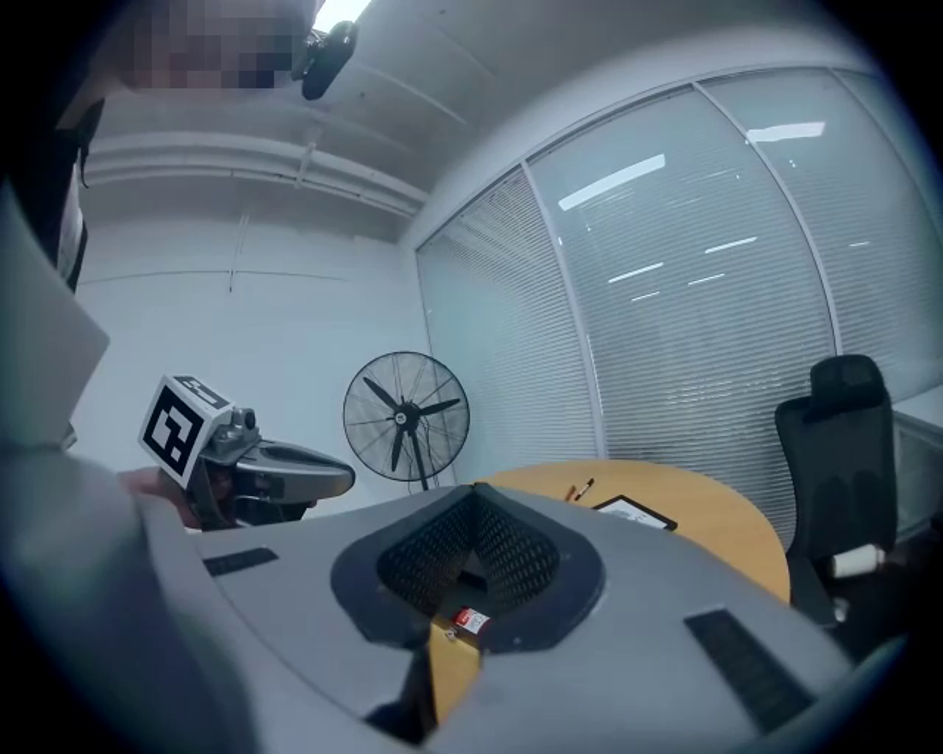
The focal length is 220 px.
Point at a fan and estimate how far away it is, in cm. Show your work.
Position in the image: (404, 404)
Endpoints: (358, 373), (453, 459)
Size in the image = √((453 - 358)² + (459 - 373)²) = 128 px
True size ≈ 75.2 cm
Depth = focal length × true size / size in the image = 220 × 75.2 / 128 = 129.2 cm
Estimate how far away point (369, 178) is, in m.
1.213
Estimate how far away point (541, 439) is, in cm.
109.4
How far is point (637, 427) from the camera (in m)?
0.794
